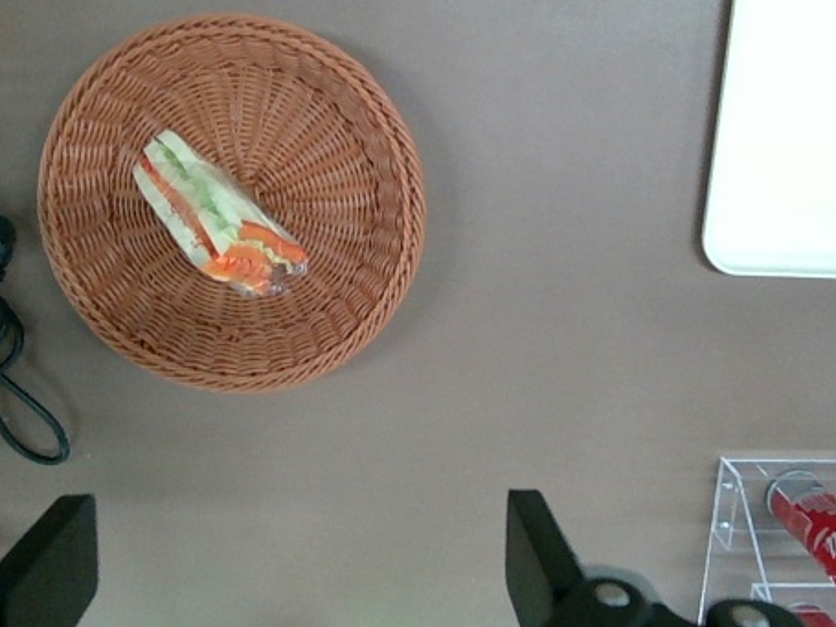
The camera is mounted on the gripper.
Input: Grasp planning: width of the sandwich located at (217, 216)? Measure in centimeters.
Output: Approx. 6.1 centimeters
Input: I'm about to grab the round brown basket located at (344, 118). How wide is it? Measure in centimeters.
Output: Approx. 30.4 centimeters
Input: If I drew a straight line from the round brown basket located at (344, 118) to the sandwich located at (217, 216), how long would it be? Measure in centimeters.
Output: Approx. 13.0 centimeters
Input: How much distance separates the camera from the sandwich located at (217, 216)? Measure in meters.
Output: Approx. 0.518 meters
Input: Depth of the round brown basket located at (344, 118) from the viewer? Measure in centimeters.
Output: Approx. 57.4 centimeters
